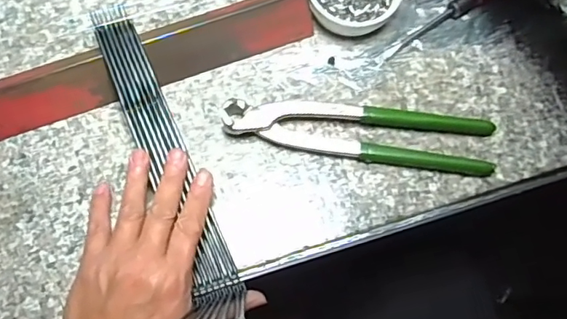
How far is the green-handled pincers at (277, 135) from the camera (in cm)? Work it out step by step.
Edges: (224, 129), (492, 163)
Real span: about 20.0 cm
Span in the image = sqrt((492 - 224)^2 + (163 - 129)^2) = 270 px
Focal length: about 530 px
Distance from the camera = focal length * real span / span in the image = 530 * 20.0 / 270 = 39.3 cm
